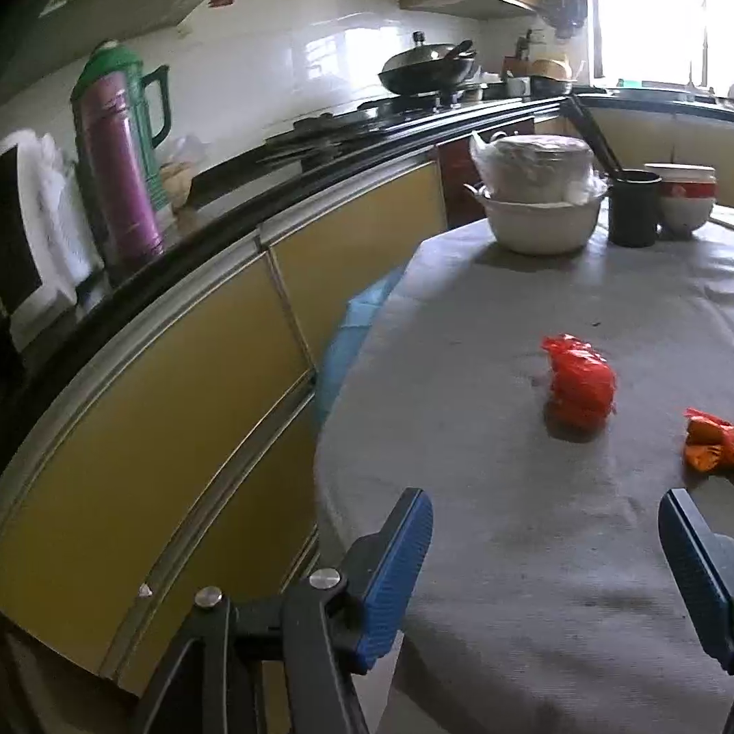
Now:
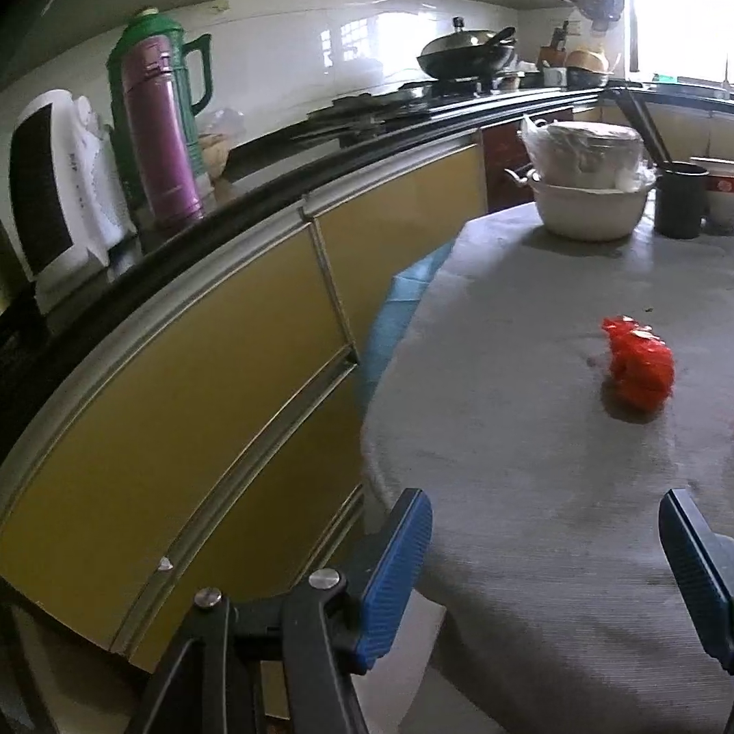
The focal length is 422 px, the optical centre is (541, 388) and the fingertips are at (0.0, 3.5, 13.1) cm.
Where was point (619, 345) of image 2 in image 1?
[558, 365]
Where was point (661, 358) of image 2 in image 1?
[599, 376]
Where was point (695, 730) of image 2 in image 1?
out of view
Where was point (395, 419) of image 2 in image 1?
[345, 447]
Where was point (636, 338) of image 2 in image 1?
[573, 357]
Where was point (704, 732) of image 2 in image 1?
out of view
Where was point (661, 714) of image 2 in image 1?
[600, 733]
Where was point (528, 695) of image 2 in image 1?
[482, 713]
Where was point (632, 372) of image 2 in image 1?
[570, 391]
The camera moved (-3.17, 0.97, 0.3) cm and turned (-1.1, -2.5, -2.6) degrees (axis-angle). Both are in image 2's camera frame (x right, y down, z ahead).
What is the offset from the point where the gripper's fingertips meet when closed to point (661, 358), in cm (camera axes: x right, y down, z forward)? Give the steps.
Match in image 1: (599, 376)
Lens distortion: too large to triangulate
Depth by eye ≈ 29.4 cm
Right of the camera ≈ 8.6 cm
Down from the camera ≈ -2.2 cm
From the fingertips = (right, down, depth) − fingertips = (8.6, -2.2, 29.4) − (0.0, 3.5, 13.1) = (8.6, -5.7, 16.3) cm
Would the fingertips close on that exact spot? no
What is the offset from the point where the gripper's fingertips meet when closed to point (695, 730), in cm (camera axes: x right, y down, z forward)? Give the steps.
Match in image 1: out of view, so can't triangulate
Depth by eye ≈ 15.2 cm
Right of the camera ≈ 7.9 cm
Down from the camera ≈ 17.7 cm
From the fingertips = (right, down, depth) − fingertips = (7.9, 17.7, 15.2) − (0.0, 3.5, 13.1) = (7.9, 14.2, 2.1) cm
Would the fingertips close on that exact spot? no
